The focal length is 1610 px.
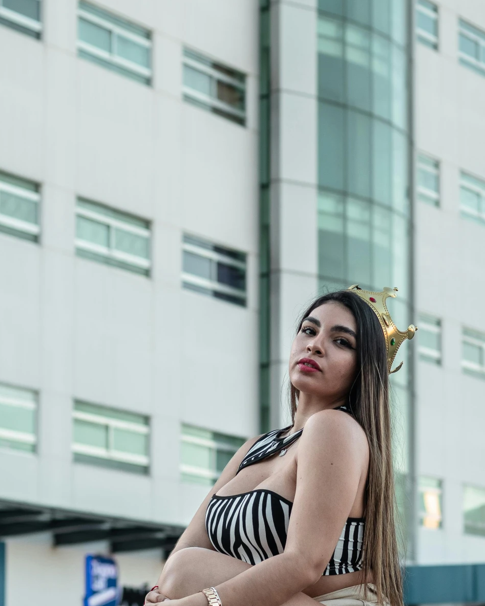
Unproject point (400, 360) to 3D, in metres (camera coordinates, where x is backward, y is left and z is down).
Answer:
(-4.77, -0.47, 0.17)

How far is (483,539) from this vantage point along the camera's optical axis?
119ft

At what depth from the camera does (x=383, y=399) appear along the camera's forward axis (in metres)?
4.46

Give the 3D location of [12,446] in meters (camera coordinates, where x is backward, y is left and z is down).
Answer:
(-26.10, 3.72, 2.32)

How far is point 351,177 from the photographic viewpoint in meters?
32.0

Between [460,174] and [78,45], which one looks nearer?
[78,45]

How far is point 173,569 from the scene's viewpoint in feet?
13.2

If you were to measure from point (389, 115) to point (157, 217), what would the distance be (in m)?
6.35

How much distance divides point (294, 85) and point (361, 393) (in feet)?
90.8

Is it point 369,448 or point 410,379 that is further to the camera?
point 410,379

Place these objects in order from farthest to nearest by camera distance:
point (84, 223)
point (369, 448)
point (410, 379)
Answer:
point (410, 379), point (84, 223), point (369, 448)

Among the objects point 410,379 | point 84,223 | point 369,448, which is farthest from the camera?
point 410,379

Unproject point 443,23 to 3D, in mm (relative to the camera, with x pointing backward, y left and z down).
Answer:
(-37791, -4703, -6539)

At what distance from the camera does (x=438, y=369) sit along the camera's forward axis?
3589 cm

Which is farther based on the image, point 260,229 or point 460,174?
point 460,174

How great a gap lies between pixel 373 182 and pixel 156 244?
5.43 metres

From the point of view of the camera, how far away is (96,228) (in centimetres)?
2830

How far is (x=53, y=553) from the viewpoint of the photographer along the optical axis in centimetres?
2736

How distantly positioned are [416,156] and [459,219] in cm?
202

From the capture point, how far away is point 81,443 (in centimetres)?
2735

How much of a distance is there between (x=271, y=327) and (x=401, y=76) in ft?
21.0

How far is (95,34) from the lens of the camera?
94.9 ft

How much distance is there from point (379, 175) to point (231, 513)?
28.5 m
